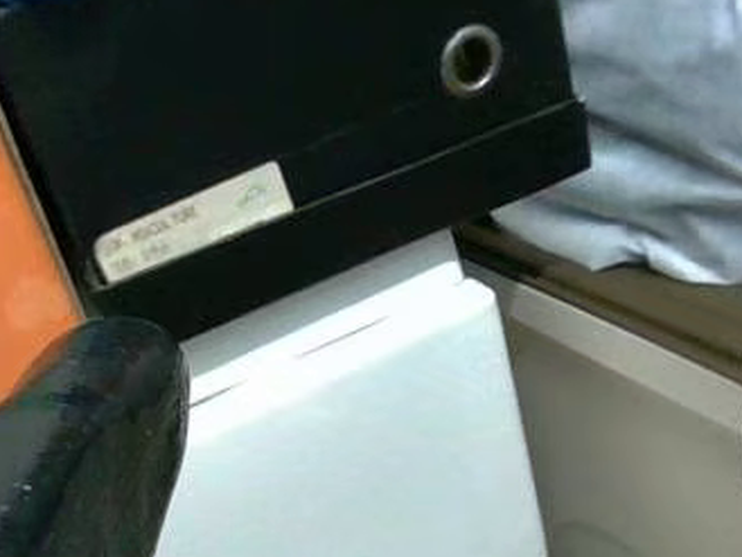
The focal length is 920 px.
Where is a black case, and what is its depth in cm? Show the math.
Location: (287, 50)
Edges: (37, 188), (562, 41)
Apparent size = sqrt((562 - 37)^2 + (188 - 41)^2) = 545 px
Actual size ≈ 19.7 cm
Depth = focal length * actual size / apparent size = 920 * 19.7 / 545 = 33.3 cm
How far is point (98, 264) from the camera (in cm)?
30.8
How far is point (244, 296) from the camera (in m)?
0.334
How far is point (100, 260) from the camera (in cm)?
30.7
